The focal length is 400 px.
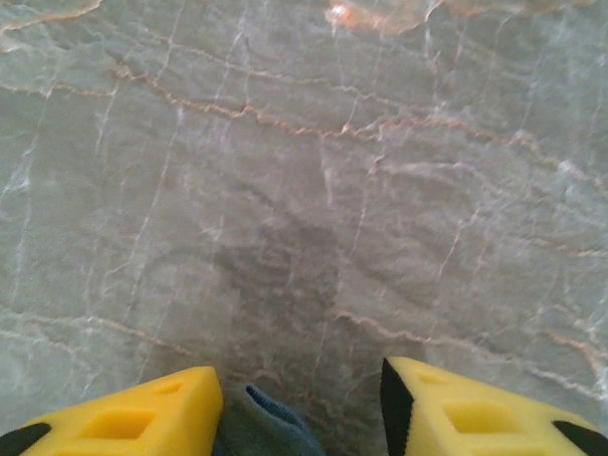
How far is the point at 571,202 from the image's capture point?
10.1 cm

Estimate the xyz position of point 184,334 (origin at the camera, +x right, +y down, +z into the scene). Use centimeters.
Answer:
(-2.9, 2.5, 9.3)

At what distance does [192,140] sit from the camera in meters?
0.098

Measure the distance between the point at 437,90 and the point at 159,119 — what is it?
0.071 meters

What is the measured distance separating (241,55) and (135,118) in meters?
0.031

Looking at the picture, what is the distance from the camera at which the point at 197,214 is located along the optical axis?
0.096m

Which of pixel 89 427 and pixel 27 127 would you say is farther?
pixel 27 127

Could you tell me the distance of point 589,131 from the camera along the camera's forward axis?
0.339 feet

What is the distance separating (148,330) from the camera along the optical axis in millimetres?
93

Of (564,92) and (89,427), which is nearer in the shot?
(89,427)

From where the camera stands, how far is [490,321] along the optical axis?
3.82 inches

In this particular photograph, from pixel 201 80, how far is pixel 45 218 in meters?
0.051

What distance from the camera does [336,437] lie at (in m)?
0.093

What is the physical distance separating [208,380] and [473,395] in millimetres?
55

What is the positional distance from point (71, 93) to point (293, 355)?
0.279ft

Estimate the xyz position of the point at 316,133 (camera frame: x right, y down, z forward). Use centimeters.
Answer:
(0.3, -2.4, 9.9)

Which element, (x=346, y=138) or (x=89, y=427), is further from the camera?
(x=346, y=138)

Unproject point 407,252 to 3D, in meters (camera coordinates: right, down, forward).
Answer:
(0.025, 0.006, 0.098)

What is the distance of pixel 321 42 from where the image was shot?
0.334 feet

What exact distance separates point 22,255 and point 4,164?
0.023 meters

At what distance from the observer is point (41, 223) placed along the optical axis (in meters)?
0.094
